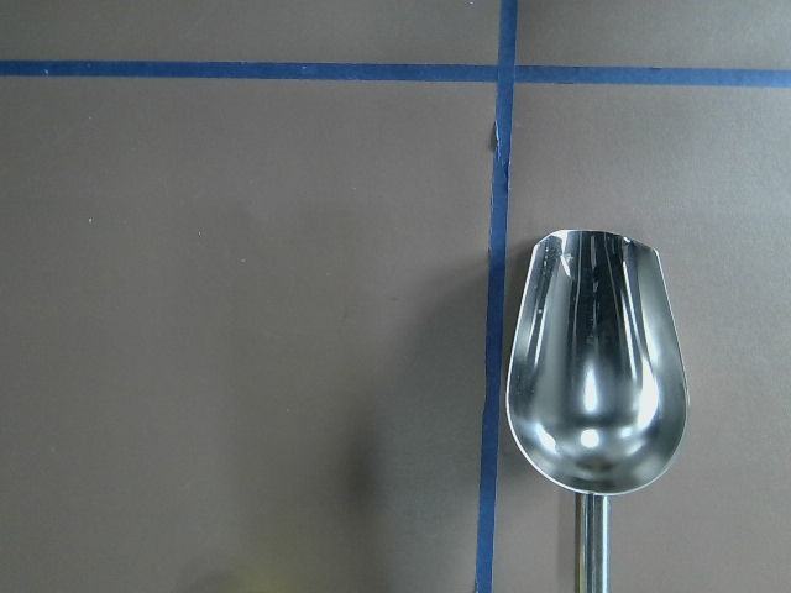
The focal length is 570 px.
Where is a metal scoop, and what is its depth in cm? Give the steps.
Pixel: (596, 372)
Endpoints: (507, 411), (686, 411)
Apparent span = 686 − 507 = 179 px
True span ≈ 9.7 cm
Distance from the camera = focal length × true span ÷ apparent span = 570 × 9.7 ÷ 179 = 30.9 cm
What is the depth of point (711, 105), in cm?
33.8
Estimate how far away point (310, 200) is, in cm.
35.4
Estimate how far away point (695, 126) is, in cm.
33.9
